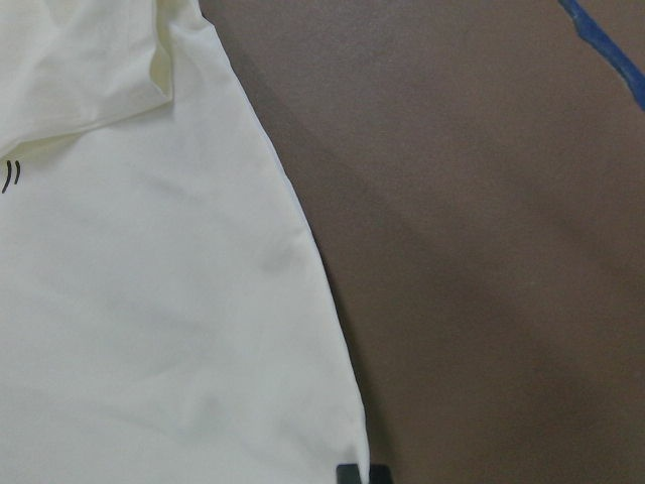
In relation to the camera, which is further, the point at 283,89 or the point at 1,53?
the point at 1,53

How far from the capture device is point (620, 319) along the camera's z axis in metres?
0.198

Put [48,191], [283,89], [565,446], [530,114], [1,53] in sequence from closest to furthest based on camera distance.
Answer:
[565,446]
[530,114]
[283,89]
[48,191]
[1,53]

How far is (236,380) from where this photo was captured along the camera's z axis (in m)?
0.232

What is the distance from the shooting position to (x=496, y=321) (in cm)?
21.0

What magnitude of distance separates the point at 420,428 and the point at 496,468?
0.114ft

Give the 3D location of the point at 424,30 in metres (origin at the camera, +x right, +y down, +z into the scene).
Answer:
(0.052, -0.109, 0.242)

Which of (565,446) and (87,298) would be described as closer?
(565,446)

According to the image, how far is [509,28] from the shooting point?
0.759ft

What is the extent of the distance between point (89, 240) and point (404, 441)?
202mm

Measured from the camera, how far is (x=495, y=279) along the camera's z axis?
0.213 metres

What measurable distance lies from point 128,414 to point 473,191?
0.209 m

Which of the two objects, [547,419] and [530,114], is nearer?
[547,419]

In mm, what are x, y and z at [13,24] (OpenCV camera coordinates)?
(-208, -145, 310)

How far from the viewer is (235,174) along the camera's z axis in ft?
0.824

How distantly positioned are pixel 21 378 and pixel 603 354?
299mm

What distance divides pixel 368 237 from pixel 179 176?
0.112 meters

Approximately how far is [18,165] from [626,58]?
0.340 meters

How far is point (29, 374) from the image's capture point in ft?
0.861

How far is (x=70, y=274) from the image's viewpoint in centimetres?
26.8

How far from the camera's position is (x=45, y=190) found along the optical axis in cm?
28.1

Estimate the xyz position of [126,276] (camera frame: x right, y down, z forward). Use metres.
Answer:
(-0.109, 0.020, 0.258)

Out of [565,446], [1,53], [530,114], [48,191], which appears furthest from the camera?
[1,53]
